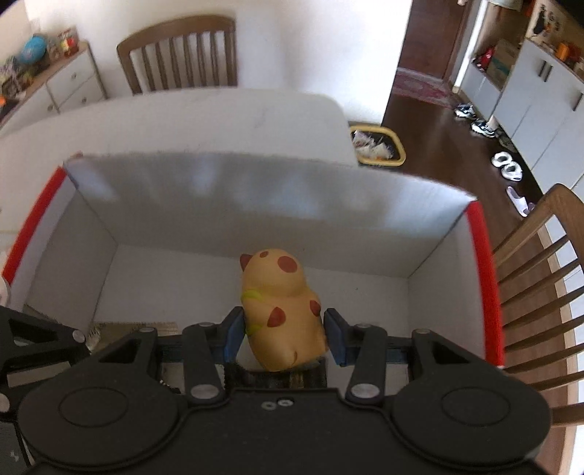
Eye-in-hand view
Q: Is distance camera to the yellow bin located at x=378, y=147 smaller than 300 centimeters?
A: yes
Q: What is the distance between the camera and point x=471, y=95?
A: 173.1 centimeters
Q: Estimate the distance from the camera to the table located at x=231, y=122.
A: 32.2 centimeters
Q: What's the range from the camera to the white cardboard box located at x=254, y=190?
A: 15.4 centimeters
